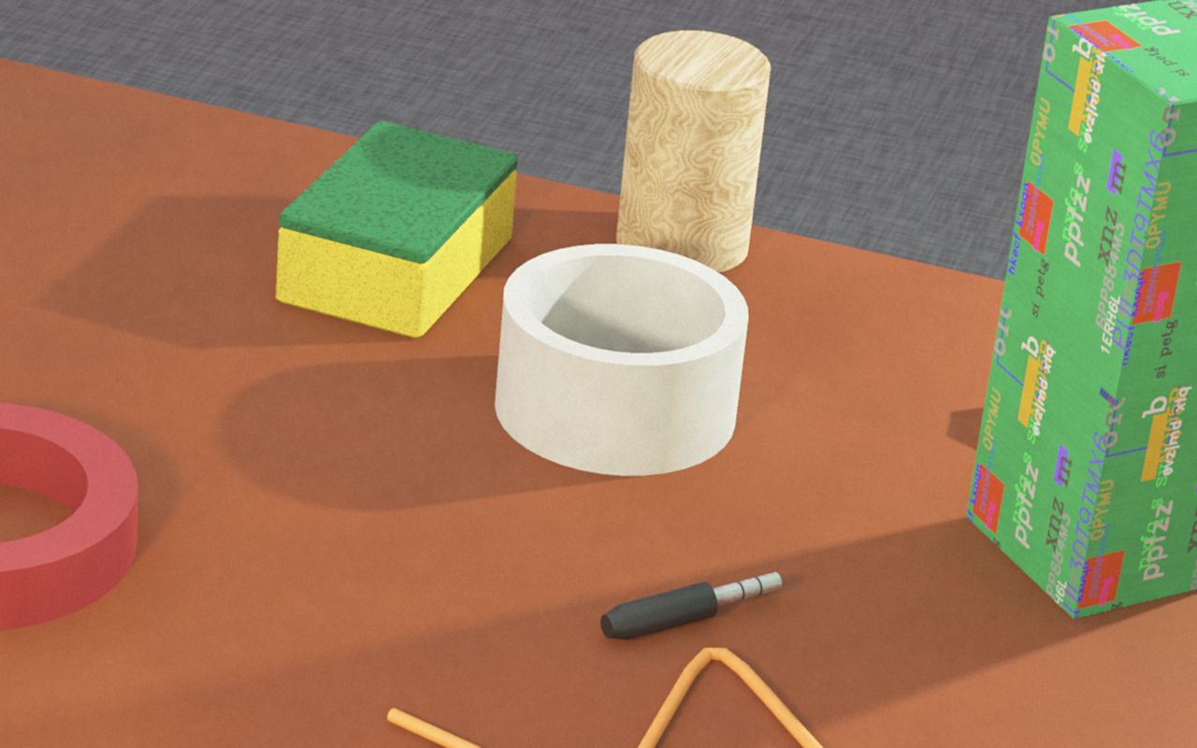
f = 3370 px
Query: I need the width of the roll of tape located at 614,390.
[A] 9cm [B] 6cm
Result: A
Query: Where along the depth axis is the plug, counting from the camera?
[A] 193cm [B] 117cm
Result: B
